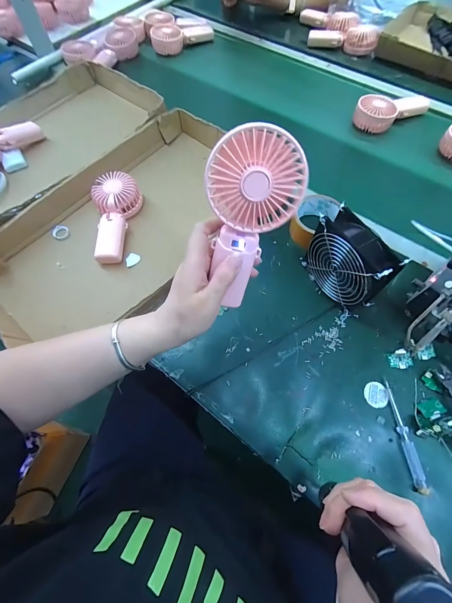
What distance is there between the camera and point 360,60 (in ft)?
2.456

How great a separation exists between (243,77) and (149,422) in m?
0.901

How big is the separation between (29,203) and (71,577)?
52.4 centimetres

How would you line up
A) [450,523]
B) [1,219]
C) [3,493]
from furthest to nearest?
[1,219] > [450,523] > [3,493]

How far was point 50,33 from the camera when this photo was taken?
0.794m

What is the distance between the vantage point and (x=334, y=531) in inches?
8.73

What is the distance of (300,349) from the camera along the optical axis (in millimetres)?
428

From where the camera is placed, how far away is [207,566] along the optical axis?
23.6 cm

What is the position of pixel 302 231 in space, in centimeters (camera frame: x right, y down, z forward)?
(13.5, -12.4, 49.8)

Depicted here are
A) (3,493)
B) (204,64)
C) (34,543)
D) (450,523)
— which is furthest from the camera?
(204,64)

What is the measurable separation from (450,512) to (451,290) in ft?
0.897

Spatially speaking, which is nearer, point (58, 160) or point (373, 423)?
point (373, 423)

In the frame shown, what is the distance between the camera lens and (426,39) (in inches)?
30.87

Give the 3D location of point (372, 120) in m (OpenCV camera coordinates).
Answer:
(0.321, -0.398, 0.617)

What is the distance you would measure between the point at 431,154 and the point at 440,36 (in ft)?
1.547

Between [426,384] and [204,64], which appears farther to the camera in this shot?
[204,64]

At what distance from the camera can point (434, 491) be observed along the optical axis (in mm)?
348

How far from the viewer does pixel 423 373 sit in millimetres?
400

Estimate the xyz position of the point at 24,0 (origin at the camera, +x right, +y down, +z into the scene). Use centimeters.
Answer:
(-47.9, -71.5, 66.8)

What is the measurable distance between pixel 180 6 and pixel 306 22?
418 mm

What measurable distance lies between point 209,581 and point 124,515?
3.46 inches

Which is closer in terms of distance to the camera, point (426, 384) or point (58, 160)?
point (426, 384)

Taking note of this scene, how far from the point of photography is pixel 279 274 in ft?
1.591
